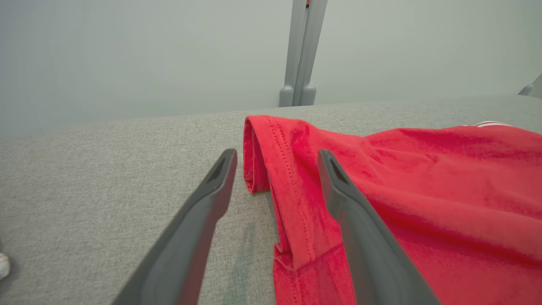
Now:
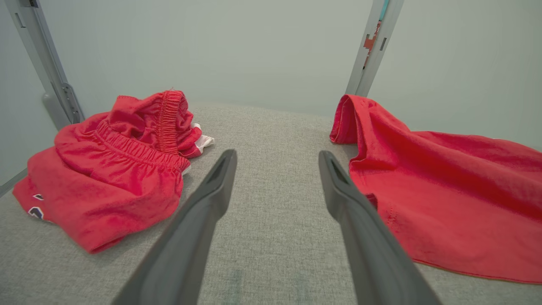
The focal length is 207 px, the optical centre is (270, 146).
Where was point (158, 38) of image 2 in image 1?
out of view
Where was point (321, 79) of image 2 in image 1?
[253, 44]
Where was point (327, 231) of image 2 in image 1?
out of view
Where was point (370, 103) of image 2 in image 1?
[296, 131]
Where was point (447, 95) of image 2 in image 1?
[411, 42]
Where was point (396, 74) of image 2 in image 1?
[349, 23]
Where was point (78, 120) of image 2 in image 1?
out of view
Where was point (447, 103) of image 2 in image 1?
[410, 52]
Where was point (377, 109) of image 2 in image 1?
[310, 142]
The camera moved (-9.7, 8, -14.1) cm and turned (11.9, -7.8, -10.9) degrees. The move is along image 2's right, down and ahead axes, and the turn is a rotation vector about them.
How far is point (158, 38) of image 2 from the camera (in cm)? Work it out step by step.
Same point in image 1: out of view, so can't triangulate
Depth by eye ≈ 60.7 cm
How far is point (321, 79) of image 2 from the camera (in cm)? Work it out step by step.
Same point in image 1: (253, 44)
Lens distortion: small
Corrected for the turn = (253, 44) rotated by (-11.9, 7.8, 10.9) degrees = (296, 94)
Parallax in x = 296 - 321 = -25 px
Pixels from centre = 296 - 270 = 26 px
Depth = (focal length * move right - pixels from centre * move ahead) / parallax = (207 * (-9.7) - 26 * (-14.1)) / (-25) = (-2007.9 - (-366.6)) / (-25) = -1641.3 / (-25) = 65.7 cm
